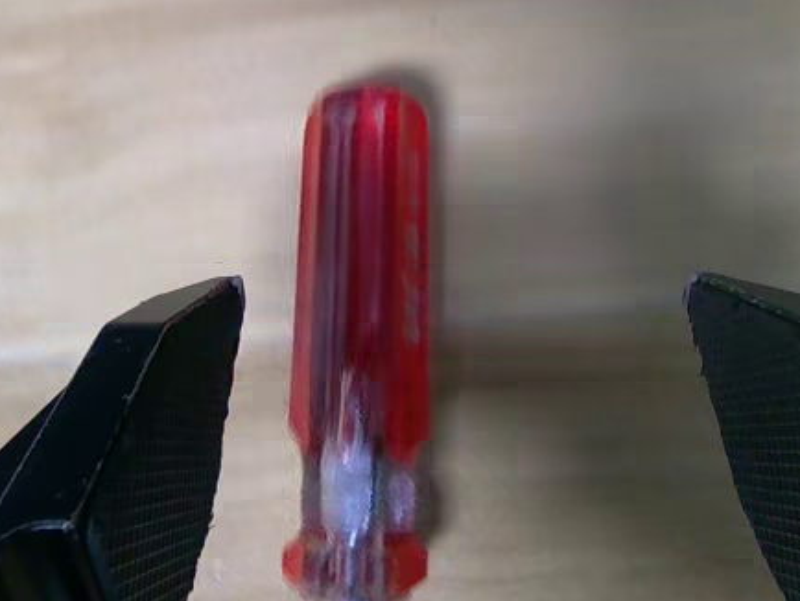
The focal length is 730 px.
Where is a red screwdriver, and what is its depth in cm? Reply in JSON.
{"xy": [356, 555], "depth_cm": 11.6}
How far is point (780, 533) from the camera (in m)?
0.079
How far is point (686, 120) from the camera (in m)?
0.146
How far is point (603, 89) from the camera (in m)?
0.151
